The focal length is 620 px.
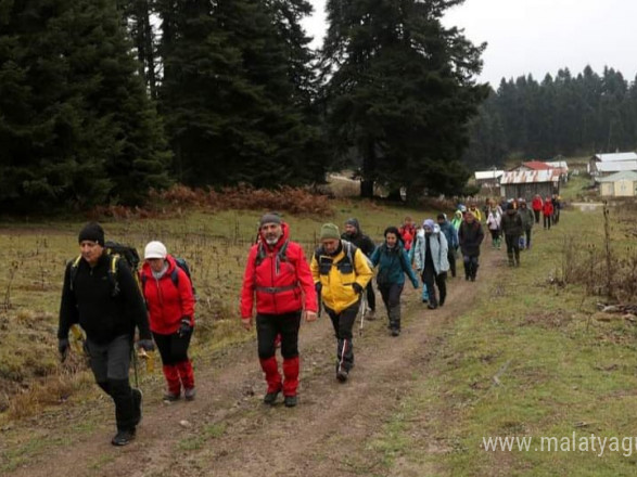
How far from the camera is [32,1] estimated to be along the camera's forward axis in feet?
70.1

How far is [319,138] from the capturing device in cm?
3994

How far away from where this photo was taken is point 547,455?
541cm

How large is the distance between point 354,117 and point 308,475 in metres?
36.2

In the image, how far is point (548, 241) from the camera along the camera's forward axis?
26742 mm

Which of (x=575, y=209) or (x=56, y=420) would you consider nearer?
(x=56, y=420)

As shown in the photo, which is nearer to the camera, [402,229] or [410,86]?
[402,229]

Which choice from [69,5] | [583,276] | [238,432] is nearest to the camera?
[238,432]

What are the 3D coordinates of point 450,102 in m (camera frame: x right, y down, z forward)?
(8.31, -8.56, 39.62)

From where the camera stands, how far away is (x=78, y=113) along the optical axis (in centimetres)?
2171

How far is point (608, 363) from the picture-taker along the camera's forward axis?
8193 mm

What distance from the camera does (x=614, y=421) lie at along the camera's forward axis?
19.9ft

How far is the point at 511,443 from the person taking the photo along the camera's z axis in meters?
5.71

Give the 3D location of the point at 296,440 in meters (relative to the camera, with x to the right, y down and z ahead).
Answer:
(-0.21, 1.98, 6.12)

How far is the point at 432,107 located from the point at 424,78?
6.09 ft

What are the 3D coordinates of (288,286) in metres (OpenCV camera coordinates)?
(-0.34, 0.54, 7.02)

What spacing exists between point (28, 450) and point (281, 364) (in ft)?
13.0

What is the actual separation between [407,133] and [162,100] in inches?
625

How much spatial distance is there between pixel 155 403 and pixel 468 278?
11.3 m

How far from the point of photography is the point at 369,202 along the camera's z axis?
38.1 metres

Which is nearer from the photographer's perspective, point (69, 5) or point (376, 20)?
point (69, 5)

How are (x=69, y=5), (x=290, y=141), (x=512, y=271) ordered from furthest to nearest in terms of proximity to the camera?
(x=290, y=141), (x=69, y=5), (x=512, y=271)

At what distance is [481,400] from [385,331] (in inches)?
171
